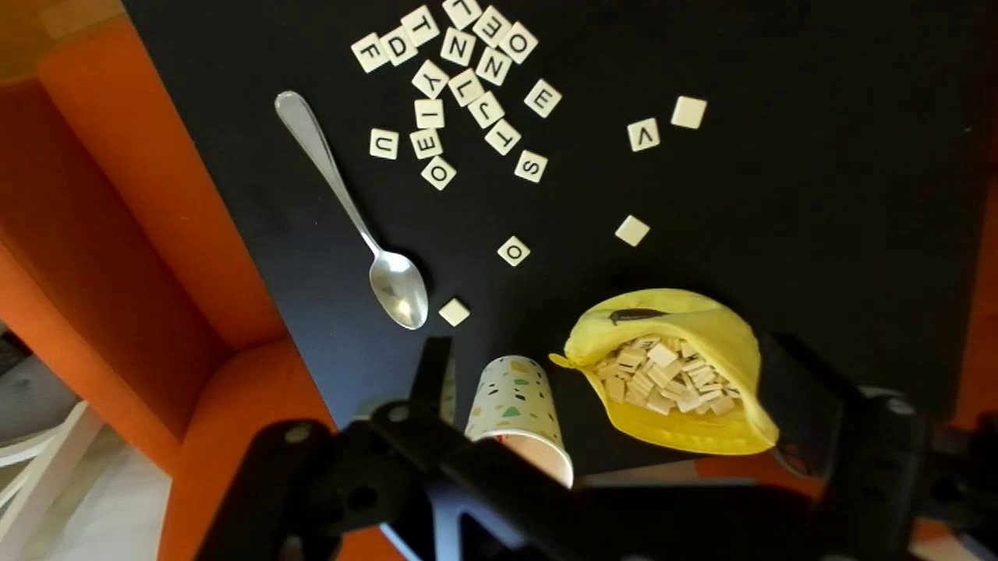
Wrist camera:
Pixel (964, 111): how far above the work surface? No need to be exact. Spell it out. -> Zero inches
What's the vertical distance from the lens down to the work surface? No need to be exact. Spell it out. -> Sixteen inches
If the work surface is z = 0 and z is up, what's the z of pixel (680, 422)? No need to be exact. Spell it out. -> Two inches
